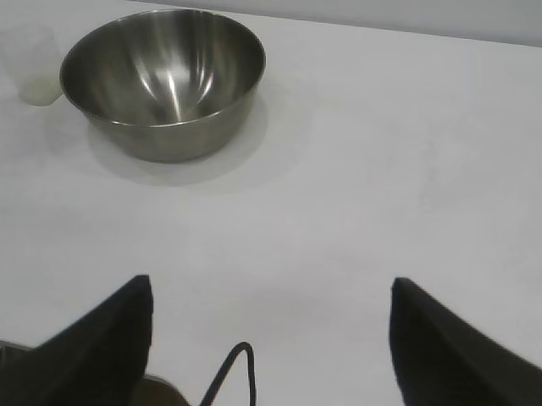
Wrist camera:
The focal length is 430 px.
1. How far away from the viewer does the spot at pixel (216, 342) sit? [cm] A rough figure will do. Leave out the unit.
34
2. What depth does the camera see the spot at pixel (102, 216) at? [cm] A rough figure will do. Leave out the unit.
42
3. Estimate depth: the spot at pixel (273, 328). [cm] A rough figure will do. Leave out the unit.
35
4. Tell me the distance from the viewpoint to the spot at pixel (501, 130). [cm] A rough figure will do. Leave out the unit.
50
